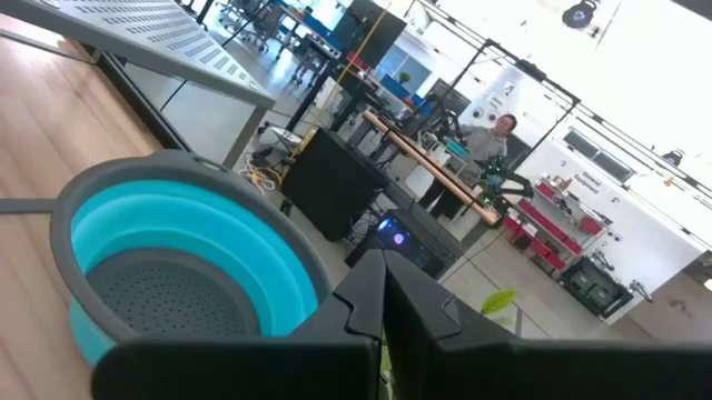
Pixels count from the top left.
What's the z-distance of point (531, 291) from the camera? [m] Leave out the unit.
4.41
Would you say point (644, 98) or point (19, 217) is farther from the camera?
point (644, 98)
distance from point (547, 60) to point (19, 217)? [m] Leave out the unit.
4.55
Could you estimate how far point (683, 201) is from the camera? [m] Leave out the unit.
3.77
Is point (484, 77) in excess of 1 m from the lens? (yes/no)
yes
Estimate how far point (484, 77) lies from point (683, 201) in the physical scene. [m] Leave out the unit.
2.51
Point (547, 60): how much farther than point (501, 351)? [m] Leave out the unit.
3.82
